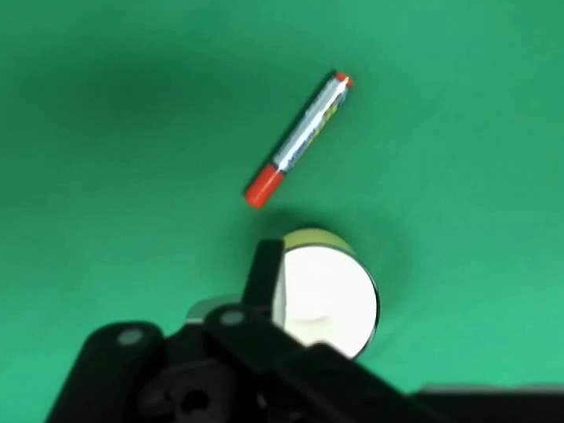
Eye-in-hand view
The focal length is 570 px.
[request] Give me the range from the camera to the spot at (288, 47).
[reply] Approximately 46.2 cm.
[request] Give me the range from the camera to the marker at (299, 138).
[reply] Approximately 46.0 cm.
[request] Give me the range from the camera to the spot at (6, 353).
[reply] Approximately 51.5 cm.
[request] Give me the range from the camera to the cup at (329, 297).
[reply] Approximately 40.8 cm.
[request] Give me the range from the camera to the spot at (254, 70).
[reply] Approximately 46.5 cm.
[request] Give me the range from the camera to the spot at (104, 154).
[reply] Approximately 47.9 cm.
